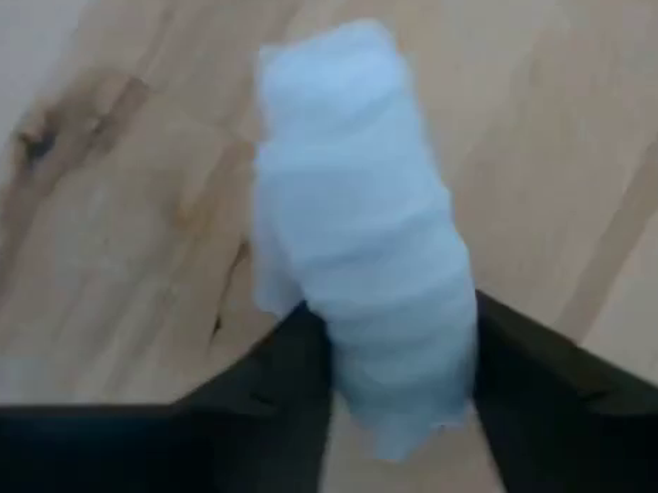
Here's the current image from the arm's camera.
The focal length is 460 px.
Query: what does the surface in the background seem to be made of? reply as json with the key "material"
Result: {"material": "wood"}
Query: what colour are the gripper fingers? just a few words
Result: black or very dark
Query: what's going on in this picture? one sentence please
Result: a blurry close-up of a pale, wrinkled, rolled or folded item between two dark gripper fingers, above a wooden surface.
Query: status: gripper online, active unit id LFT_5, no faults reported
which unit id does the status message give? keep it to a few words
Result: LFT_5
Query: Tell me the width of the bandage roll at pixel (365, 225) in the real world. [centimeters] Spell it out.
Result: Four centimetres.
Query: What is the longest dimension of the bandage roll at pixel (365, 225)? [centimeters] Spell it out.
Result: Eight centimetres.
